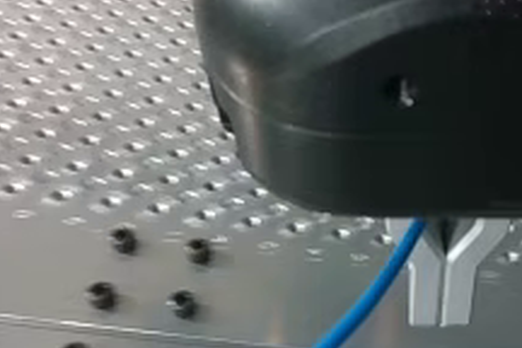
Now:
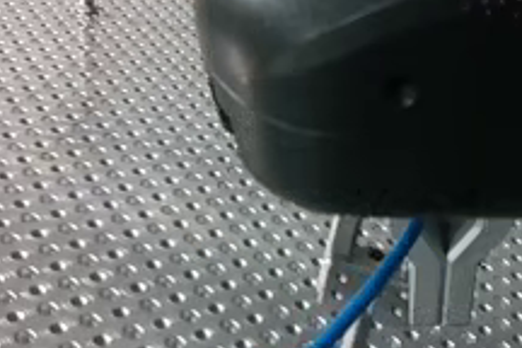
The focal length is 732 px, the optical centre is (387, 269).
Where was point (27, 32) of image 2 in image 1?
out of view
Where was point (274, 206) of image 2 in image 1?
out of view
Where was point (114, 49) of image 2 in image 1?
out of view
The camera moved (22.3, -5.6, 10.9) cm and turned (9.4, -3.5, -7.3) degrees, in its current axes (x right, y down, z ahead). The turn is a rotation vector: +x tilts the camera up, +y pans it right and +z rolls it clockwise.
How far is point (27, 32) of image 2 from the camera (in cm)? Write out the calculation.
In image 1: out of view, so can't triangulate
Estimated depth ≈ 55.8 cm
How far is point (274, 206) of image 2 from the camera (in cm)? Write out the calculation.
In image 1: out of view, so can't triangulate
Estimated depth ≈ 45.3 cm
